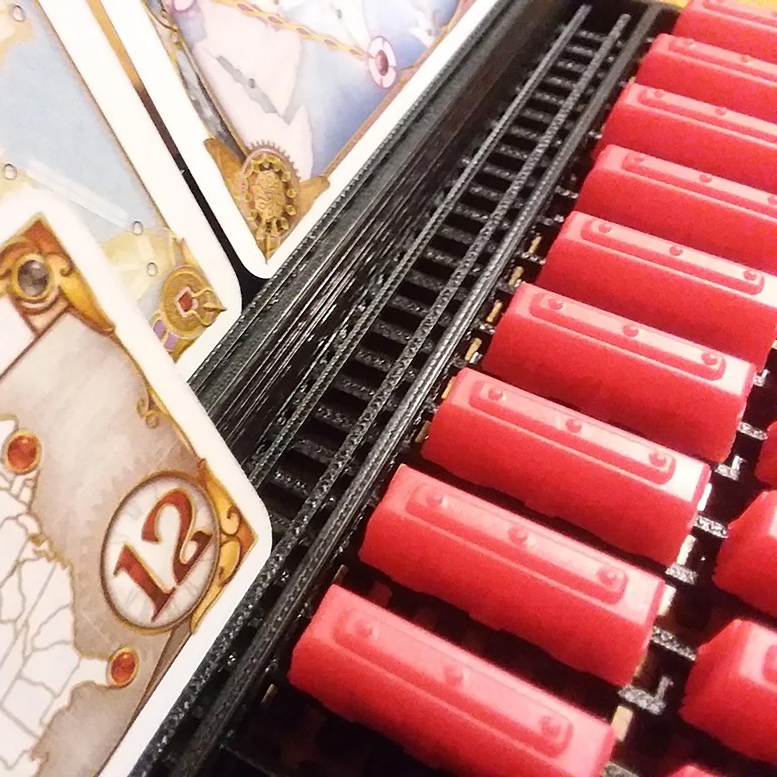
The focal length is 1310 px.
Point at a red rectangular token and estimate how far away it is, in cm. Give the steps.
Pixel: (515, 573)
Edges: (375, 508), (648, 639)
Apparent size = √((648 - 375)² + (639 - 508)²) = 303 px
Physical size ≈ 2.2 cm
Depth = focal length × physical size / apparent size = 1310 × 2.2 / 303 = 9.5 cm
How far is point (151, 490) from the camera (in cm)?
9.0
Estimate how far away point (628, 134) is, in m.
0.125
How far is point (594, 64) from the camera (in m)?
0.132
